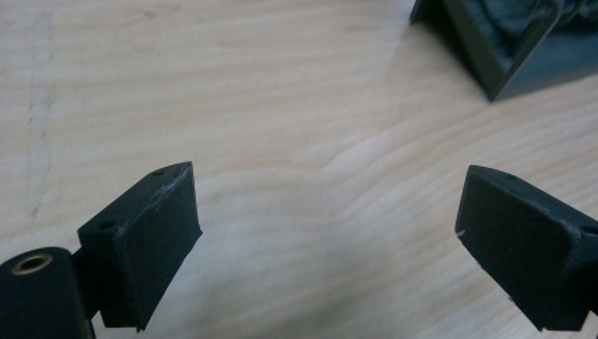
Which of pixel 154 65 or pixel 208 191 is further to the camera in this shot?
pixel 154 65

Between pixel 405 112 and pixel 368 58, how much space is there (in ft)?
0.168

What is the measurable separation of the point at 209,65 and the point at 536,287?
18.3 centimetres

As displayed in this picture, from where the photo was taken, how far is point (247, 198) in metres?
0.137

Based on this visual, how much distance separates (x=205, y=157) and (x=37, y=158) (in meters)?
0.075

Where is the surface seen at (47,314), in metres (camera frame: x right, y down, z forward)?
(-0.040, 0.023, 0.049)

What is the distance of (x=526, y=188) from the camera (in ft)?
0.246

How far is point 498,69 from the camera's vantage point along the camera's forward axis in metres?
0.186

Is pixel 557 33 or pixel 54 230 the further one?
pixel 557 33

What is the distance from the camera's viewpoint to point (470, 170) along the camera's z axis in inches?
3.37

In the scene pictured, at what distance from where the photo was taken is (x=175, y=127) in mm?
156

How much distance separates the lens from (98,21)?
20.1cm

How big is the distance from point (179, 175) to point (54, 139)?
10.6 centimetres

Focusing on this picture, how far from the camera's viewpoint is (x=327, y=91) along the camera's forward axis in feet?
0.600

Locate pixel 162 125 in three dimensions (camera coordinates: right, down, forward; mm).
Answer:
(-69, -22, 156)

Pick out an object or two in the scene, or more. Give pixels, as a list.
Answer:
- wire basket (504,41)

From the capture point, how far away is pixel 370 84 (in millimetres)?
190

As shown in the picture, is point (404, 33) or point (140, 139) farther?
point (404, 33)
